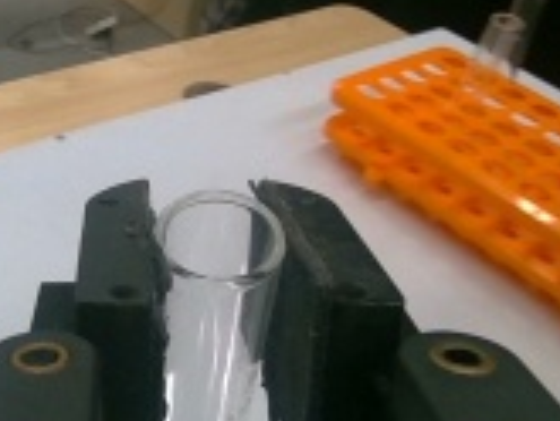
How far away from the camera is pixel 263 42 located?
2.138ft

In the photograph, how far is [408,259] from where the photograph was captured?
16.92 inches

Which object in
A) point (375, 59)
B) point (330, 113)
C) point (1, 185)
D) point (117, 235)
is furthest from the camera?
point (375, 59)

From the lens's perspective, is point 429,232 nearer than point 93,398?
No

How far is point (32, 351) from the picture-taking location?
73 millimetres

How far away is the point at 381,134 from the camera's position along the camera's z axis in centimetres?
45.5

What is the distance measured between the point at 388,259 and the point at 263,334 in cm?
33.6

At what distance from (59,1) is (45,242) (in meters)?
1.879

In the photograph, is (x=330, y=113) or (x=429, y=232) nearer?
(x=429, y=232)

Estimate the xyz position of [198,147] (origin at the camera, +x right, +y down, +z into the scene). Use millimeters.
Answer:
(-53, -40, 468)

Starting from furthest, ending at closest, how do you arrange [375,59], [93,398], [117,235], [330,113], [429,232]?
[375,59] → [330,113] → [429,232] → [117,235] → [93,398]

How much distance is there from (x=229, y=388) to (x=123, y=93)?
46.7cm

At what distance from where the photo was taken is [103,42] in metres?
1.928

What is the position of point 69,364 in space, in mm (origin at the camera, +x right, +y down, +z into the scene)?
(-21, 15, 71)

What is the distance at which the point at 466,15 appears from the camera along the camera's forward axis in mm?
1320

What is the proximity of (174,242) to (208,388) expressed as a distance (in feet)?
0.064

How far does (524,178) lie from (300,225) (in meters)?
0.354

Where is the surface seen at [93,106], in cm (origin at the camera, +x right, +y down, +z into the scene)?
(-13.3, -7.4, 51.3)

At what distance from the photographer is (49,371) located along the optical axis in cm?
6.9

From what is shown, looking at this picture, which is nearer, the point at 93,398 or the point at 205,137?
the point at 93,398

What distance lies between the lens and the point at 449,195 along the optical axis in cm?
45.2

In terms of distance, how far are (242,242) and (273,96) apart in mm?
449

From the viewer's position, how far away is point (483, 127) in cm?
46.3
